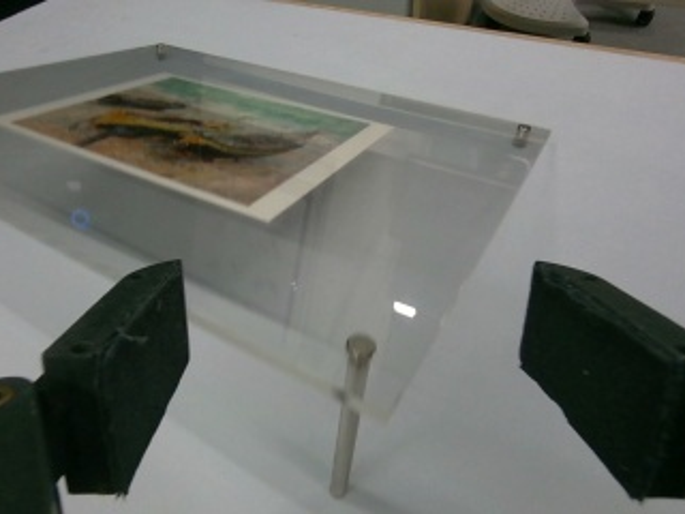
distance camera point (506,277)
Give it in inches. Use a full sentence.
From the viewpoint of this photo, point (506,277) is 8.7 inches away.
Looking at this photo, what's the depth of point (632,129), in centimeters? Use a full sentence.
Point (632,129) lies at roughly 29.8 centimeters from the camera.
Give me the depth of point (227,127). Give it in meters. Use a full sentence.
The camera is separated from point (227,127) by 0.251 meters.
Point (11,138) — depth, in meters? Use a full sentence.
The depth of point (11,138) is 0.229 meters.
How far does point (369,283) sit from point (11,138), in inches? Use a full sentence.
Taking depth into account, point (11,138) and point (369,283) are 7.8 inches apart.
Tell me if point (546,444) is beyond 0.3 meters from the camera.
nope
